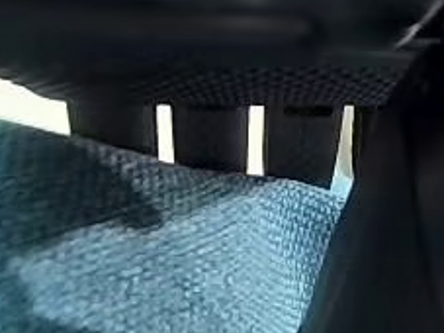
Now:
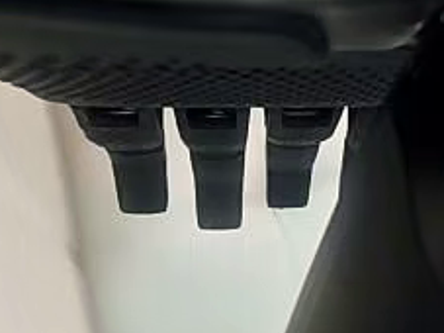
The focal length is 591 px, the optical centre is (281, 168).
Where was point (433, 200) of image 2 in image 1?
on the gripper
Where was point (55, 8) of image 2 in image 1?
on the gripper
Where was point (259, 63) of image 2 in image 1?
on the gripper
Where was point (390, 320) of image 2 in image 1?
on the gripper
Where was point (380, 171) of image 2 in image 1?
on the gripper
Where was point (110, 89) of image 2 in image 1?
on the gripper
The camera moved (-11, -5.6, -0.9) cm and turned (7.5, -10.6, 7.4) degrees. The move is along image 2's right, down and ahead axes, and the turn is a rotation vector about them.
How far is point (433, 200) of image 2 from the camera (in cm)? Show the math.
Match in image 1: it moves with the camera, so can't triangulate
Depth: about 6.6 cm
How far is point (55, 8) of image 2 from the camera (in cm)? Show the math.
Match in image 1: it moves with the camera, so can't triangulate
Depth: about 6.4 cm
